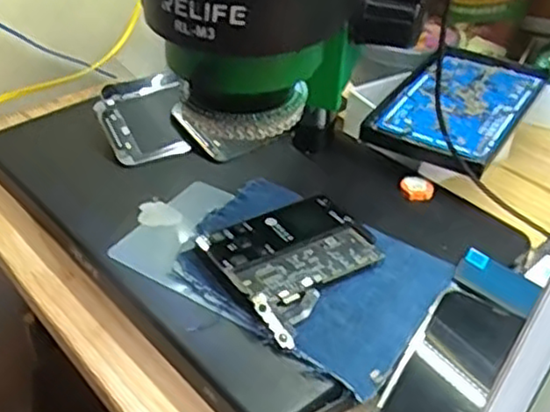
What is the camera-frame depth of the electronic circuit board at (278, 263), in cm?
46.2
